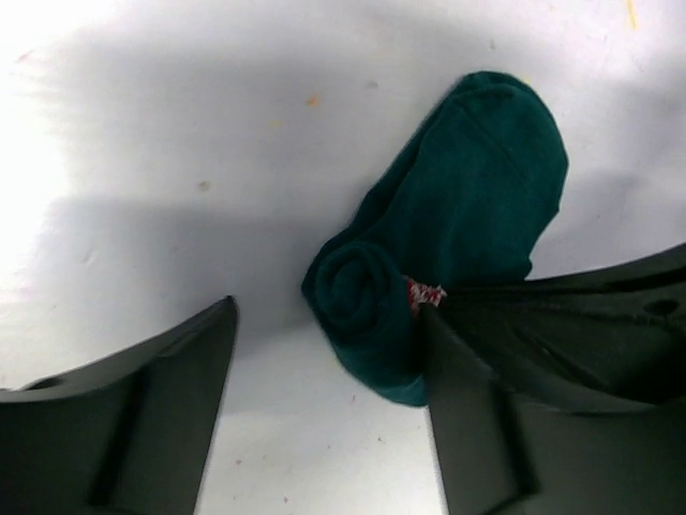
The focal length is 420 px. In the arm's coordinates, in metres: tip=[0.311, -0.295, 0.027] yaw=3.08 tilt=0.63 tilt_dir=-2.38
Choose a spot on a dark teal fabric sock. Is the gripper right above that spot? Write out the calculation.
Dark teal fabric sock: at (461, 208)
Going straight down, the gripper lands at: (321, 305)
Offset right in the picture ≈ 0.059 m
Offset up in the picture ≈ 0.029 m
Picture right, in the arm's axes = (cos(yaw), sin(yaw)) = (cos(3.08), sin(3.08)) = (-0.998, 0.062)
Picture up, in the arm's axes = (-sin(yaw), cos(yaw)) = (-0.062, -0.998)
Move = offset right · picture right + offset up · picture up = 0.059 · (-0.998, 0.062) + 0.029 · (-0.062, -0.998) = (-0.061, -0.025) m
Goal = tip + move = (0.311, -0.295) + (-0.061, -0.025) = (0.250, -0.320) m
Distance to move = √((-0.061)² + (-0.025)²) = 0.066 m
Lined up (within 0.02 m)? 0.066 ≥ 0.02, so no
